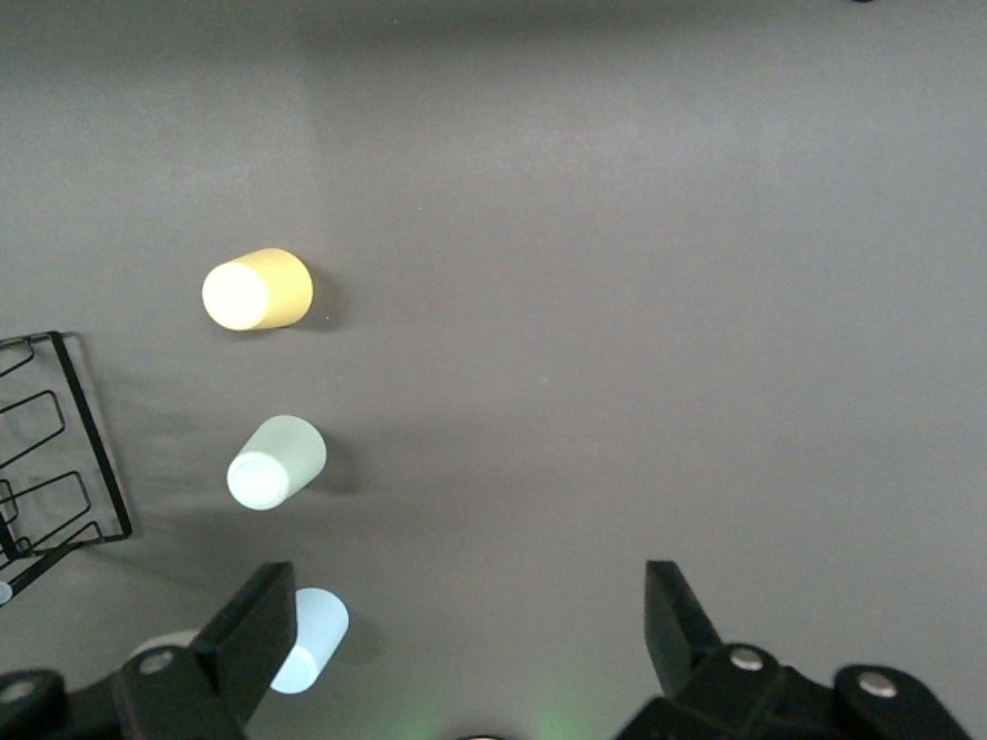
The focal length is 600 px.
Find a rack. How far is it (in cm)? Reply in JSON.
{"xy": [64, 504], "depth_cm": 63.3}
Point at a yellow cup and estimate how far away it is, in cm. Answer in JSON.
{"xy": [255, 292], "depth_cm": 49.8}
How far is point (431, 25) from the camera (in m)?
0.526
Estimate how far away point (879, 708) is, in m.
0.090
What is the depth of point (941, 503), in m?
0.627
